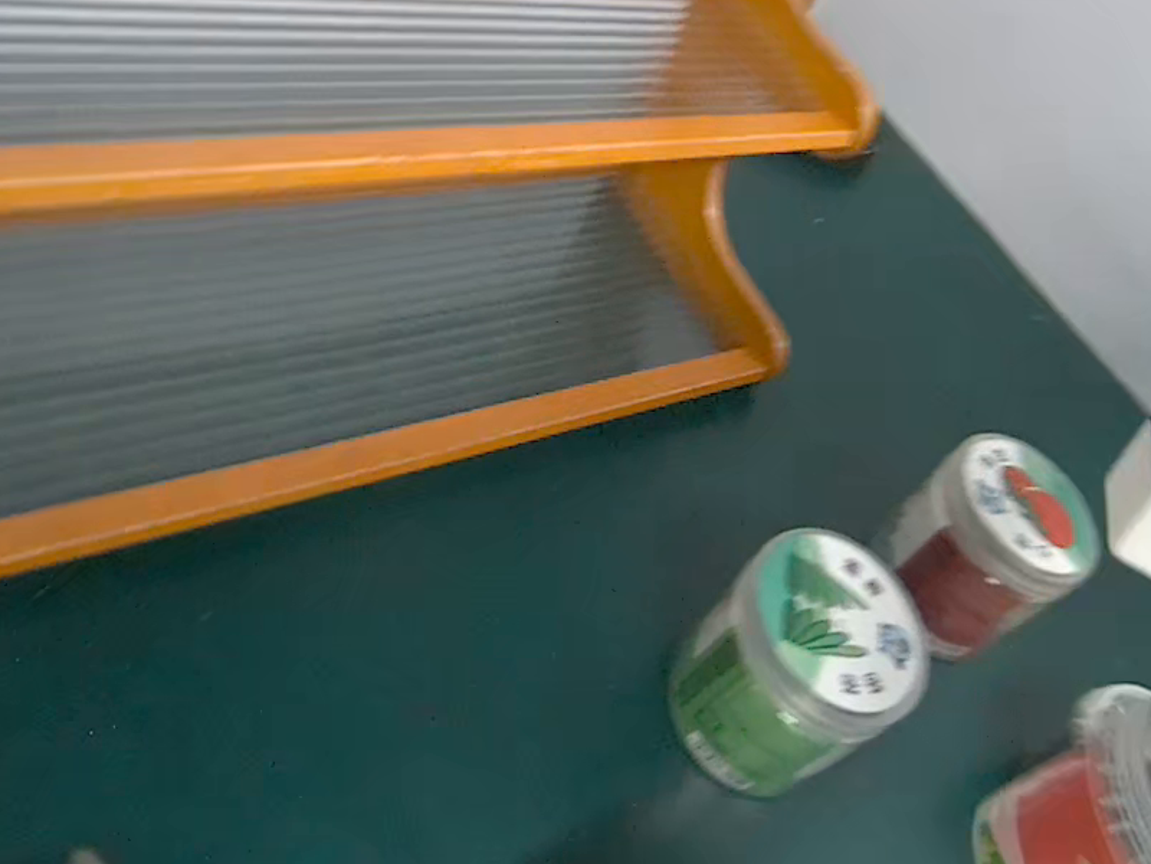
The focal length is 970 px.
Check the length of the leaf-lidded jar near (797, 658). Reply in plain English. Answer: It's 119mm long.
How far away does the tomato-lidded jar near (992, 540) sit from the point where this was shot? Reply in plain English. Answer: 470mm from the camera.
dist the tub near (1128, 824) to the shelf near (186, 166)? Reply in plain English. Answer: About 336mm.
How far into the scene is the tub near (1128, 824), counting from the camera? Reply in plain English. Answer: 262mm or so.
